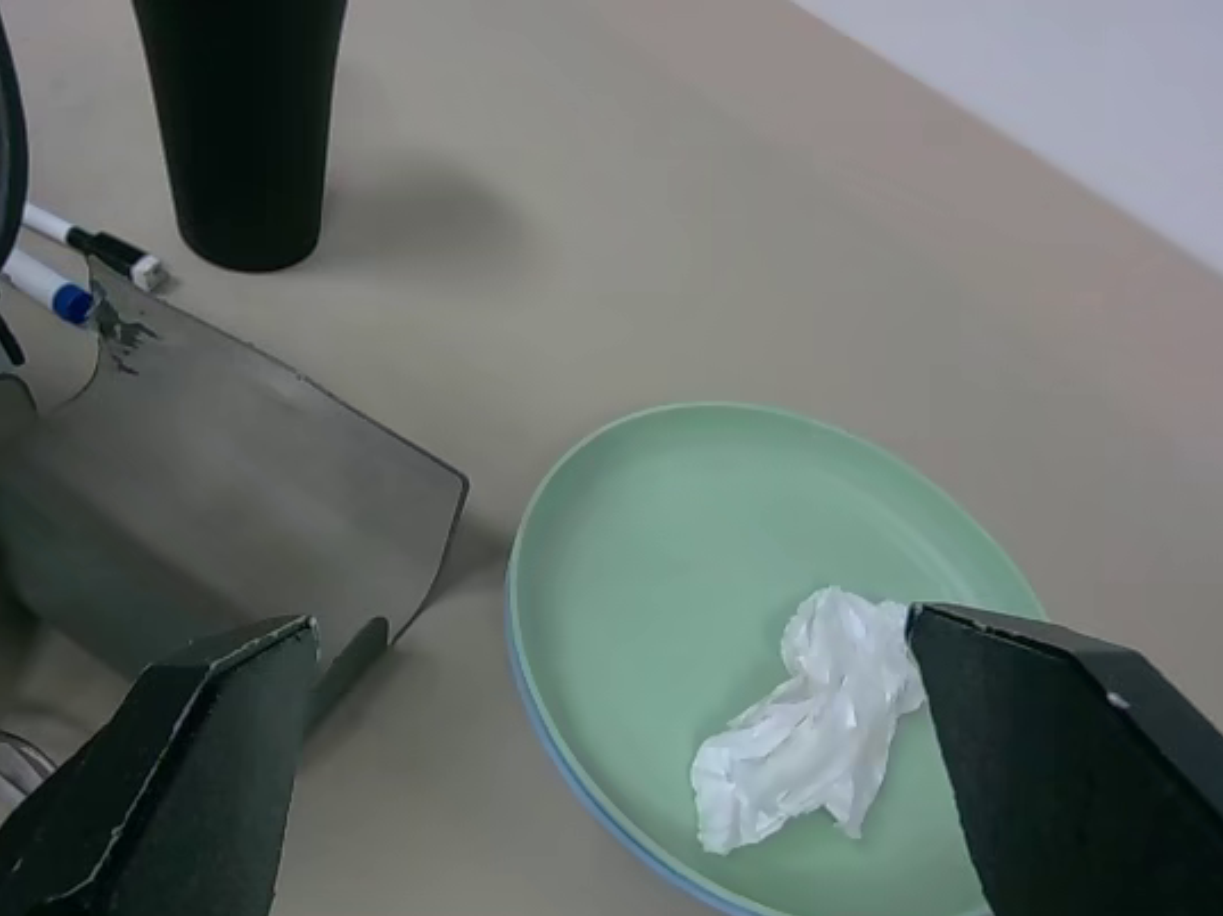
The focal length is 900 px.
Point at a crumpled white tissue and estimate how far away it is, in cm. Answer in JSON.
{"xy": [807, 730], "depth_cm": 27.7}
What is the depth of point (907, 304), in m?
0.453
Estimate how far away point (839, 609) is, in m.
0.305
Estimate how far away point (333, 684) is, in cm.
26.6
